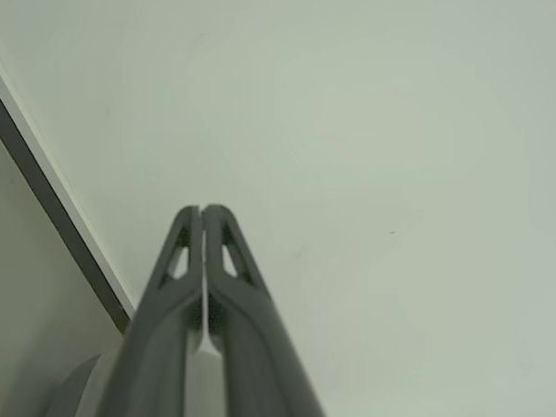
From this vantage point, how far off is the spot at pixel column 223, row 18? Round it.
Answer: around 23 inches
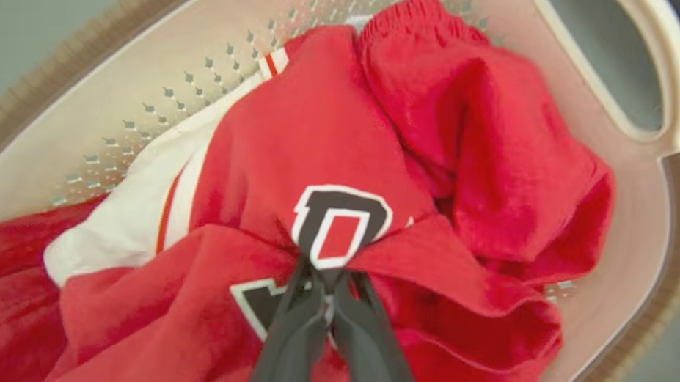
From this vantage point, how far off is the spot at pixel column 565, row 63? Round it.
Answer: around 7 inches
